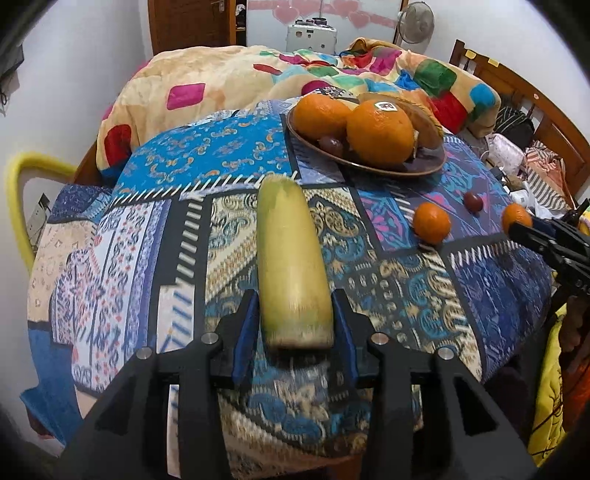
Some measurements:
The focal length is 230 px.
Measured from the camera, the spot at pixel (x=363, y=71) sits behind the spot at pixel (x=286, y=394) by 48.0 cm.
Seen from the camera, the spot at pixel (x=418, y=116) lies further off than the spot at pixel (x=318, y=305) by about 9.3 cm.
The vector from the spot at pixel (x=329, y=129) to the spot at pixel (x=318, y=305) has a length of 16.5 cm.
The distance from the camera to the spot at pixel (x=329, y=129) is 19.6 cm.
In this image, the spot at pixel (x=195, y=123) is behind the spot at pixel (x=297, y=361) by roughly 21.8 cm.
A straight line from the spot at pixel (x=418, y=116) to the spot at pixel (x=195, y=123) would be 34.0 cm long.
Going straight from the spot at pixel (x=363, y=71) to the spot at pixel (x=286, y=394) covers 82.6 cm.
